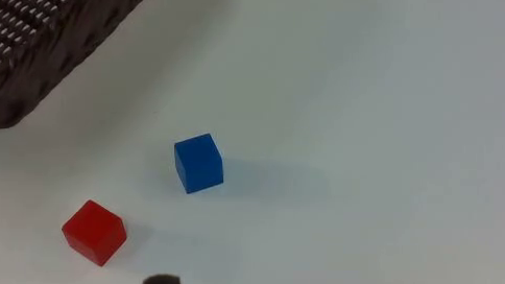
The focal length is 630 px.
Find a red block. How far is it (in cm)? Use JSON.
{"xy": [93, 232], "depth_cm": 43.0}
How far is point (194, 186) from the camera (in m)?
0.477
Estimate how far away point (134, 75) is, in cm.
56.5
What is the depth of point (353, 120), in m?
0.520
